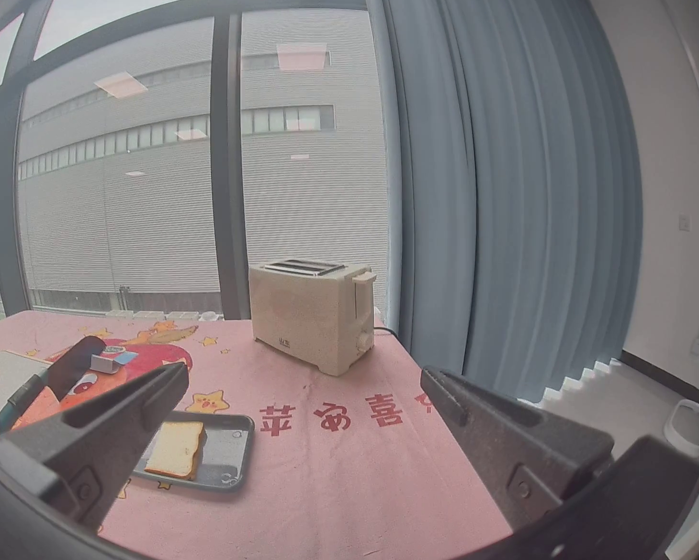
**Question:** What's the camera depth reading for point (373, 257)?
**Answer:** 98.5 cm

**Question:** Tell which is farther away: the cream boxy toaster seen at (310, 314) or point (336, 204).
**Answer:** Point (336, 204)

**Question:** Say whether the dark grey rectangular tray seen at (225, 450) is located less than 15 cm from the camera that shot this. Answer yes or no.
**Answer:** No

